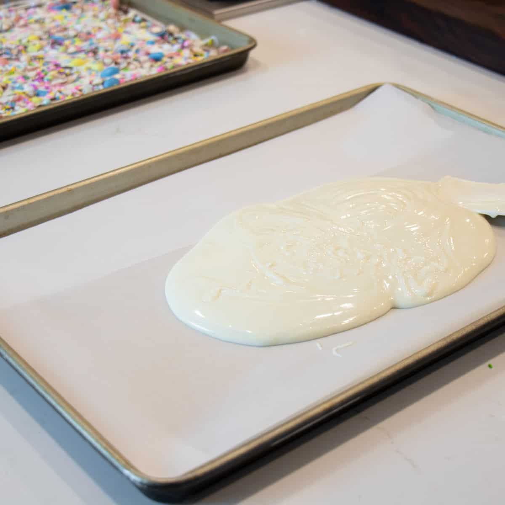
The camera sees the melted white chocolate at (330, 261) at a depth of 759 mm.
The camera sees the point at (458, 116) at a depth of 949 mm.
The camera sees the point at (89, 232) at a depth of 805 mm.
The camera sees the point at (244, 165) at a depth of 887 mm.
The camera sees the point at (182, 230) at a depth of 811 mm.
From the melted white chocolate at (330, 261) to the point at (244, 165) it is 163 mm.
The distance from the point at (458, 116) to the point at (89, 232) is 361 mm.
